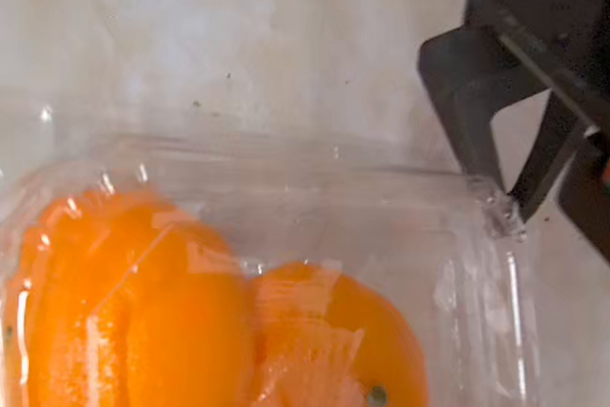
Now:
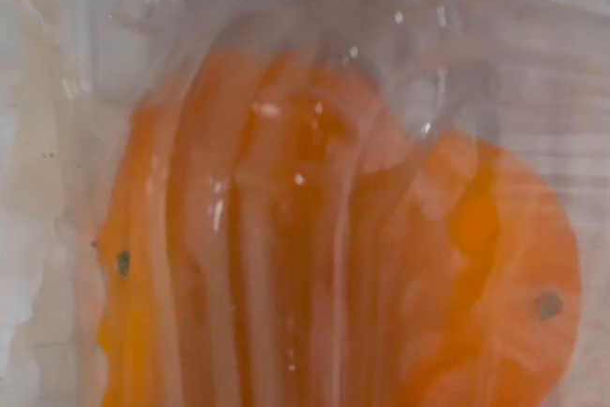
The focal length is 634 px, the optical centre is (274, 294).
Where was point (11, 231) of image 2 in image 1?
hidden
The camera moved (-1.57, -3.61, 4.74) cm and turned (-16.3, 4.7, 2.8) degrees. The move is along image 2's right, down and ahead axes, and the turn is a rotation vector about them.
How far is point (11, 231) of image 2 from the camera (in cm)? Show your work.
In image 1: hidden, so can't triangulate
Depth ~ 13.5 cm
